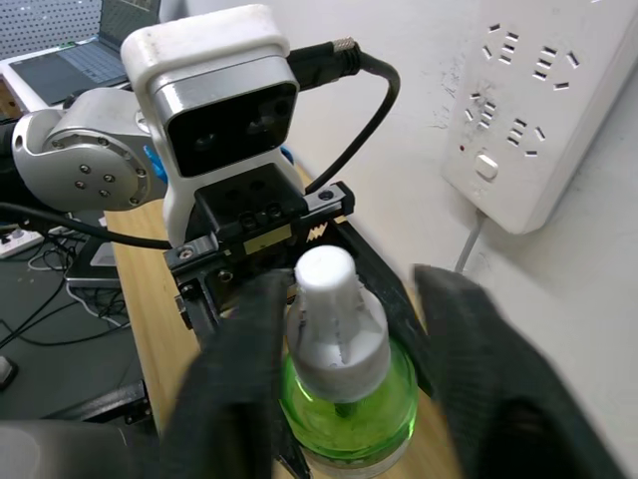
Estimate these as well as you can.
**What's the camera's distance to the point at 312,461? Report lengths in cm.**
11.3 centimetres

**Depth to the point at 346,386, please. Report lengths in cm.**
10.0 centimetres

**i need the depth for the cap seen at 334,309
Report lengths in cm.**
9.2 centimetres

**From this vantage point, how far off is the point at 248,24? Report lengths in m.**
0.111 metres

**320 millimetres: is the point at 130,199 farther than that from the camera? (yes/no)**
no

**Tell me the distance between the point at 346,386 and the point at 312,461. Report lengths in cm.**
3.2 centimetres

